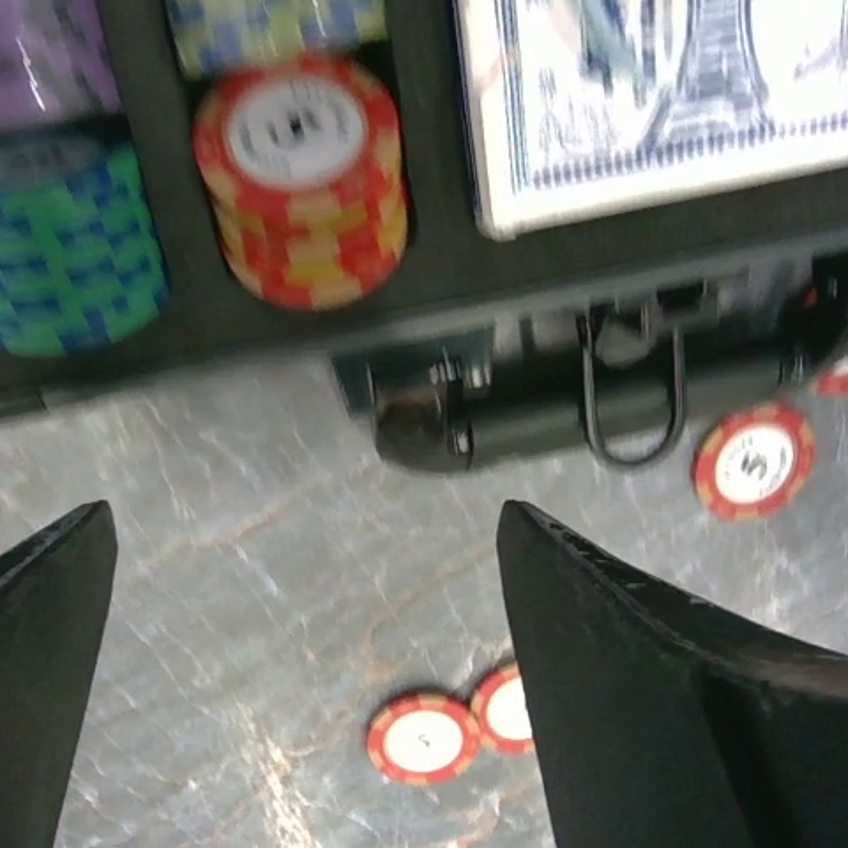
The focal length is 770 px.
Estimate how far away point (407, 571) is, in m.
0.246
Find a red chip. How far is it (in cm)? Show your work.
Position in the image: (753, 463)
Edge pixels: (694, 484), (814, 443)
Size in the image = √((814 - 694)² + (484 - 443)²) = 127 px
Actual size ≈ 4.1 cm
Distance = focal length · actual size / size in the image = 770 · 4.1 / 127 = 24.9 cm
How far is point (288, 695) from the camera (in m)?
0.259
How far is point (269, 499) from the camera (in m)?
0.232
